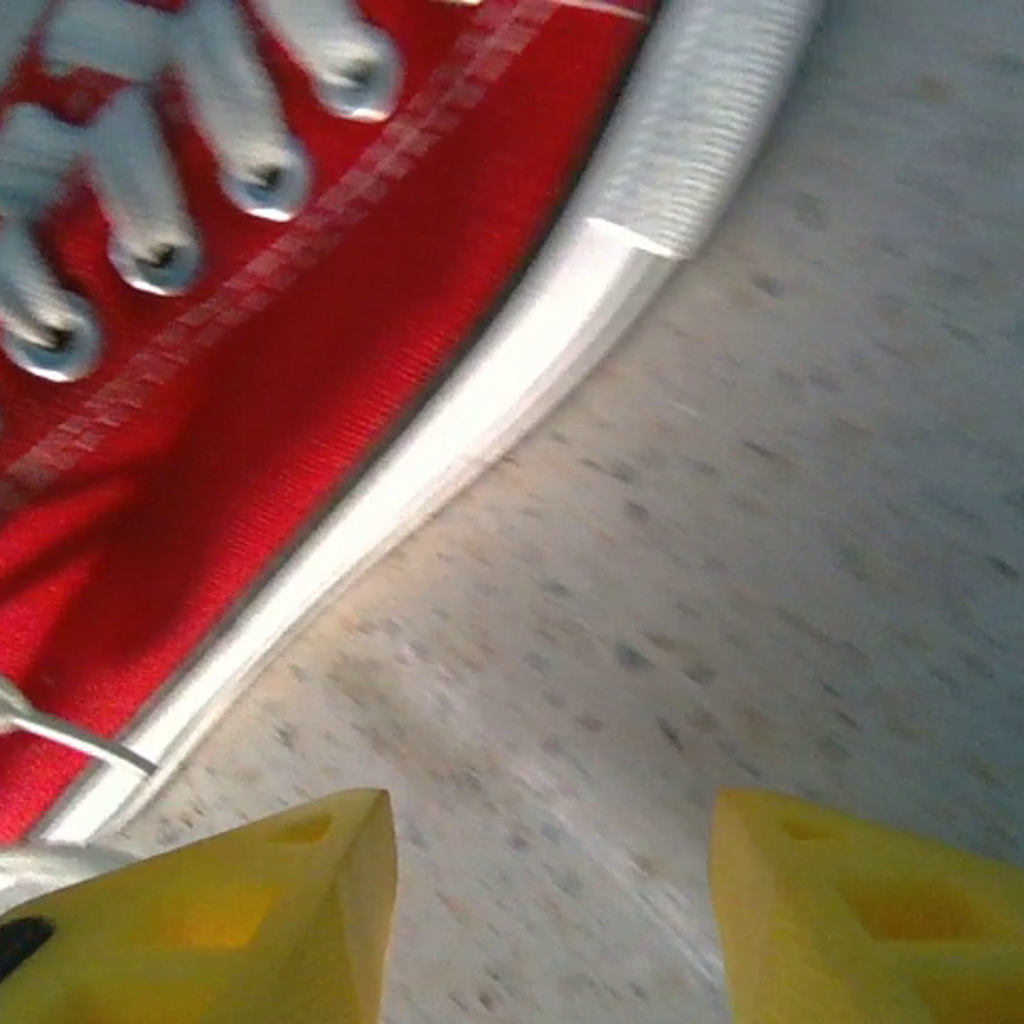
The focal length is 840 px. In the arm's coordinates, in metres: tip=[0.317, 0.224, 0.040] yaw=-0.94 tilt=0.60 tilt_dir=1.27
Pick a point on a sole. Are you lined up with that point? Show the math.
Sole: pixel (493, 427)
Where the gripper would land, going straight down: (628, 760)
Offset right in the image ~ -0.015 m
Offset up in the image ~ 0.048 m
Image right, in the arm's axes = (cos(yaw), sin(yaw)) = (cos(-0.94), sin(-0.94)) = (0.590, -0.808)
Image up, in the arm's axes = (-sin(yaw), cos(yaw)) = (0.808, 0.590)
Move = offset right * image right + offset up * image up = -0.015 * (0.590, -0.808) + 0.048 * (0.808, 0.590) = (0.030, 0.040) m
Goal = tip + move = (0.317, 0.224) + (0.030, 0.040) = (0.347, 0.264) m
Distance to move = sqrt(0.030**2 + 0.040**2) = 0.050 m
Lined up (within 0.02 m)? 0.050 >= 0.02, so no
